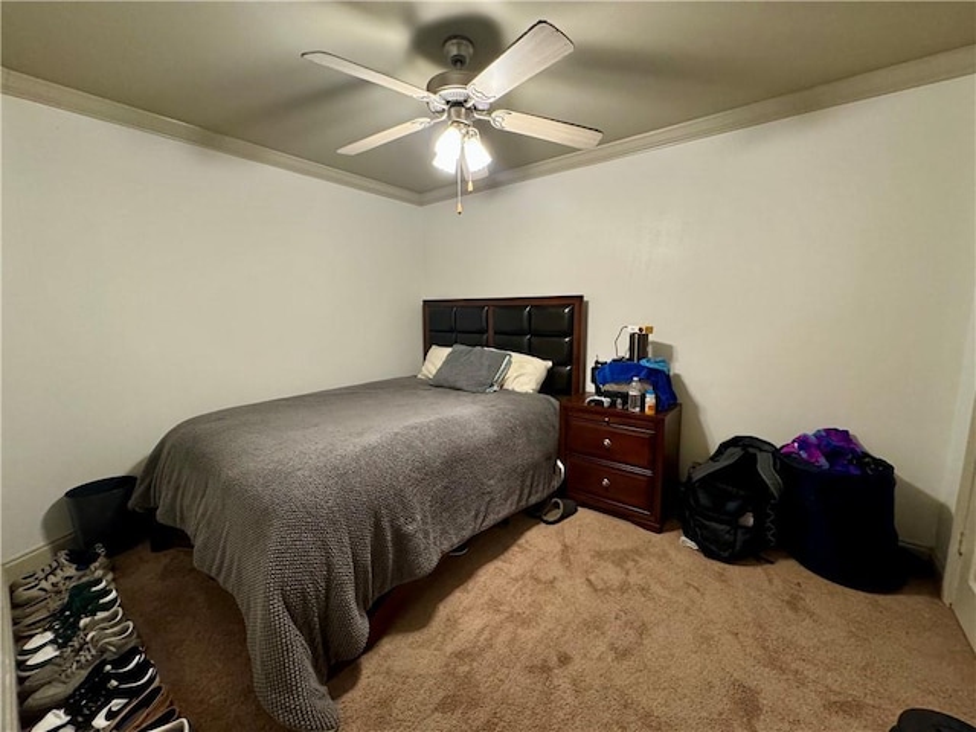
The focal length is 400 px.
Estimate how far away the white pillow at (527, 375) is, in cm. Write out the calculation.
Edges: (510, 353), (552, 364)
Real size across the line of sight ~ 30.1 cm
Apparent size = sqrt((552 - 510)**2 + (364 - 353)**2) = 43 px
Depth = focal length * real size / apparent size = 400 * 30.1 / 43 = 280.0 cm
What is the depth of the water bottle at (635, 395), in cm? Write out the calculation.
Edges: (636, 377), (634, 412)
Real size across the line of sight ~ 20.0 cm
Apparent size = sqrt((636 - 634)**2 + (412 - 377)**2) = 35 px
Depth = focal length * real size / apparent size = 400 * 20.0 / 35 = 228.6 cm
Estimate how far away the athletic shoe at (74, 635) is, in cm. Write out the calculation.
Edges: (16, 656), (128, 618)
Real size across the line of sight ~ 43.6 cm
Apparent size = sqrt((128 - 16)**2 + (656 - 618)**2) = 118 px
Depth = focal length * real size / apparent size = 400 * 43.6 / 118 = 147.8 cm
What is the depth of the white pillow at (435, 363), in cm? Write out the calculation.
Edges: (442, 346), (420, 379)
Real size across the line of sight ~ 31.7 cm
Apparent size = sqrt((442 - 420)**2 + (379 - 346)**2) = 40 px
Depth = focal length * real size / apparent size = 400 * 31.7 / 40 = 317.0 cm
